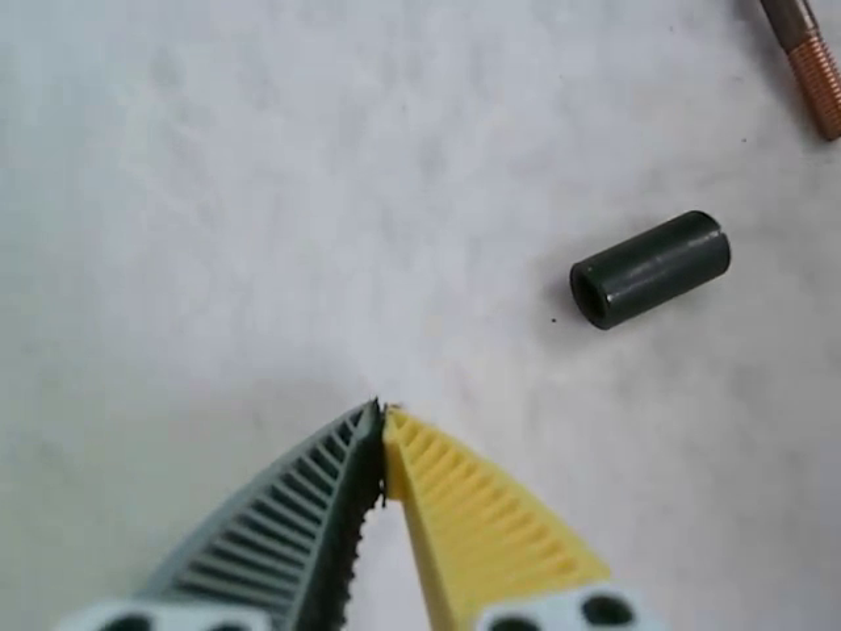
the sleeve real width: 1.8 centimeters
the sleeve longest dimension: 3.9 centimeters
